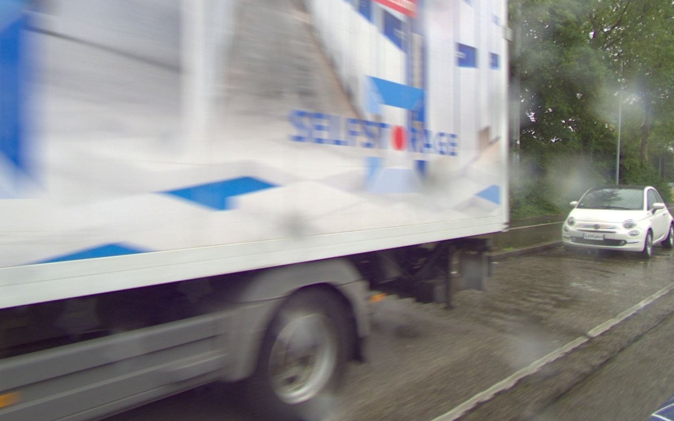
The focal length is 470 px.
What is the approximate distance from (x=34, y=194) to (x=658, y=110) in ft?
141

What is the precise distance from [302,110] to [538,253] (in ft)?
31.4

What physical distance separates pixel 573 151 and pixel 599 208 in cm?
1836

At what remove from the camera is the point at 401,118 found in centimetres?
358

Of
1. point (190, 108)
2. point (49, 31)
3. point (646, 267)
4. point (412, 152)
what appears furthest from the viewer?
point (646, 267)

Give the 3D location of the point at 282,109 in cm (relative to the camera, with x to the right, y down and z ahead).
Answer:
(-32, -57, 272)

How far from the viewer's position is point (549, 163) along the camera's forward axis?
22.6m

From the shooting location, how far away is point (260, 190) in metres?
2.60

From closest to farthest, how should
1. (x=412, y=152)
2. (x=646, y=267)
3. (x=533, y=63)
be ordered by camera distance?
1. (x=412, y=152)
2. (x=646, y=267)
3. (x=533, y=63)

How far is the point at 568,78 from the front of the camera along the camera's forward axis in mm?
22615

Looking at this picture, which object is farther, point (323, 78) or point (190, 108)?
point (323, 78)

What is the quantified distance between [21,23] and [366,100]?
7.06 ft

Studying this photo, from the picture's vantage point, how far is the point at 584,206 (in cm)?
1152

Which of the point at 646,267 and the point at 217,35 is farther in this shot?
the point at 646,267

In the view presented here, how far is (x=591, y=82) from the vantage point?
19.2 metres

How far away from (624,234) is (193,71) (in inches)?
422

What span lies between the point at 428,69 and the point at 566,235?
8.52 m

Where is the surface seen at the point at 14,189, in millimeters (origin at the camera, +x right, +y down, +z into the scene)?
(-1221, -75, 1677)

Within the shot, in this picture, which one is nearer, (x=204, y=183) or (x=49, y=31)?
(x=49, y=31)

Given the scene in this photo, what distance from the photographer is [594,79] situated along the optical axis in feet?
63.9

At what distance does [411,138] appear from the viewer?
3.68 meters

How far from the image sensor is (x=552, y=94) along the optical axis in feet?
64.3

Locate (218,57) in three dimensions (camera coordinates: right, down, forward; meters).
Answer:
(-0.61, -0.76, 2.36)
